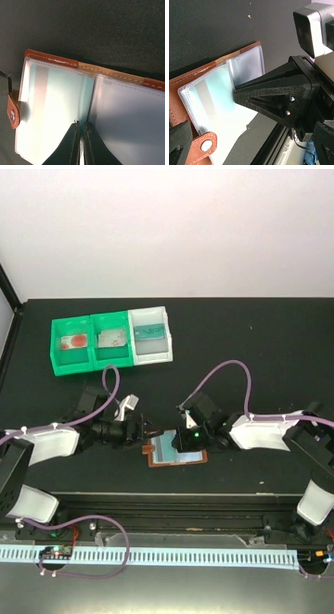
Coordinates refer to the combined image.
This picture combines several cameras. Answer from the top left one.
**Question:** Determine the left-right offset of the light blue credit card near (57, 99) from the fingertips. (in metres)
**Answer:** left 0.018

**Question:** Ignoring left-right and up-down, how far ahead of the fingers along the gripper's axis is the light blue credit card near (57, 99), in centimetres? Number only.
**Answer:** 1.2

